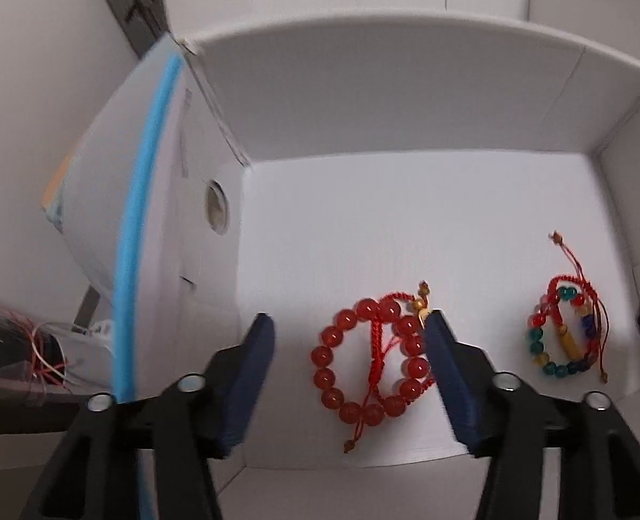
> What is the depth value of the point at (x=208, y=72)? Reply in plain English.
The point at (x=208, y=72) appears at a camera distance of 0.16 m.
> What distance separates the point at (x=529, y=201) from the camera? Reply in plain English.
From where the picture was taken, the point at (x=529, y=201) is about 0.22 m away.
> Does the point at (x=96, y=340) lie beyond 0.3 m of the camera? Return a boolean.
True
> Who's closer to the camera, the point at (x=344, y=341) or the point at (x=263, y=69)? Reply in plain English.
Between the point at (x=344, y=341) and the point at (x=263, y=69), the one that comes first in depth is the point at (x=263, y=69).
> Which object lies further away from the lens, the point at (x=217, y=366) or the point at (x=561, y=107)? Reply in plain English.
When the point at (x=217, y=366) and the point at (x=561, y=107) are compared by camera distance, the farther is the point at (x=561, y=107).
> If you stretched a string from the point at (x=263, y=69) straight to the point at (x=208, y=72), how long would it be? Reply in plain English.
A straight line from the point at (x=263, y=69) to the point at (x=208, y=72) would be 0.03 m long.
